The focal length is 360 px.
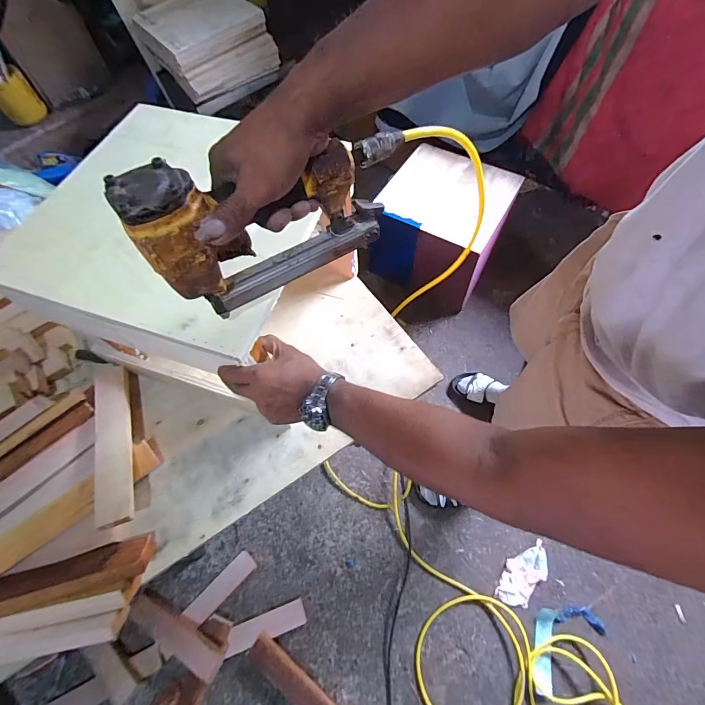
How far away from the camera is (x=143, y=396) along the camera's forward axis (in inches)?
30.19

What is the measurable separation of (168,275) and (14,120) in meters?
2.42

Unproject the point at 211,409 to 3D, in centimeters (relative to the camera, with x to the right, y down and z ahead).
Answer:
(-29.1, 11.7, 74.5)

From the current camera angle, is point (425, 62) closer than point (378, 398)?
Yes

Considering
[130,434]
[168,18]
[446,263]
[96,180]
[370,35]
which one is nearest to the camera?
[370,35]

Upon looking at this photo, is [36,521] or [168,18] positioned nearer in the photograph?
[36,521]

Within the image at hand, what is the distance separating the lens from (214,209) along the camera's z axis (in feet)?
0.97

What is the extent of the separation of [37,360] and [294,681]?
3.265 feet

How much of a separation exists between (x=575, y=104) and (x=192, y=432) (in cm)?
169.9

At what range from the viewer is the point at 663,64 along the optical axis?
1144mm

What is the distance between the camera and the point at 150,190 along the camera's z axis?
0.26 m

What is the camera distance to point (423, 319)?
4.658 feet

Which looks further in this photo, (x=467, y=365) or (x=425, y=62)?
(x=467, y=365)

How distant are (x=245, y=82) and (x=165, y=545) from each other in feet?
6.08

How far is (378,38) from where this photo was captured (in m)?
0.26

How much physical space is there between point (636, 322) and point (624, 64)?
1.41 meters

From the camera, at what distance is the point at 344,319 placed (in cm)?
81.8

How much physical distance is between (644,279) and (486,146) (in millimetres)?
1622

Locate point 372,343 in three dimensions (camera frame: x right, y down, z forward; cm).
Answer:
(4.3, -2.0, 79.4)

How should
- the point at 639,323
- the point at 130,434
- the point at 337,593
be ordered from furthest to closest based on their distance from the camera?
the point at 337,593 → the point at 130,434 → the point at 639,323

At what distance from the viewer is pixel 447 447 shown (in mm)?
325

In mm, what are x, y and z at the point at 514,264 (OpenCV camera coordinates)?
(681, -369, 1527)

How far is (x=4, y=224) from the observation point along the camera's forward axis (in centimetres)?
126.8
